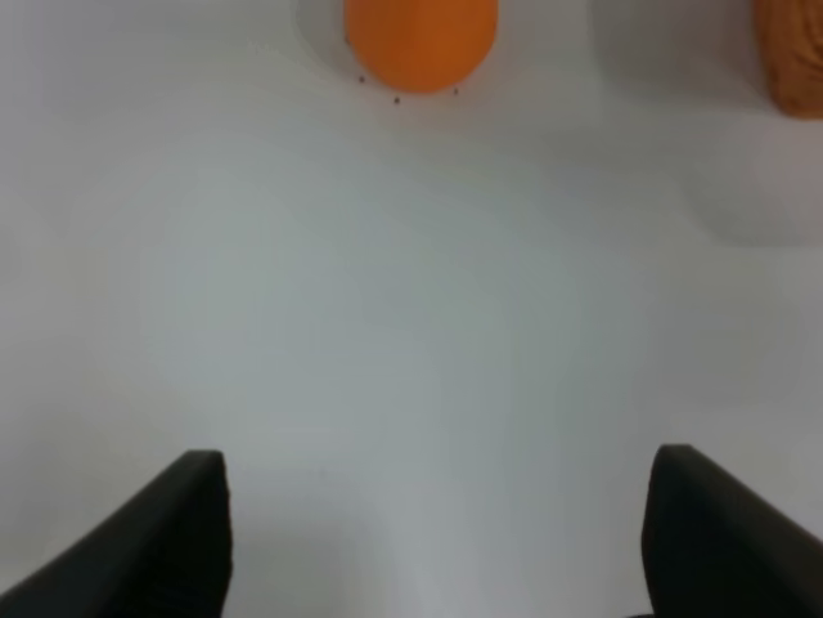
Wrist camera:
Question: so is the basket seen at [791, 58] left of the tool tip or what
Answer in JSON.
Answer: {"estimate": false}

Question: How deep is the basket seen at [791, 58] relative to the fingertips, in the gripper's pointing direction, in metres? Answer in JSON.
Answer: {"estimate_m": 0.295}

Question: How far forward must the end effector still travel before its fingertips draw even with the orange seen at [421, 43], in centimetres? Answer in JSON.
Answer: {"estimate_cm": 31.1}

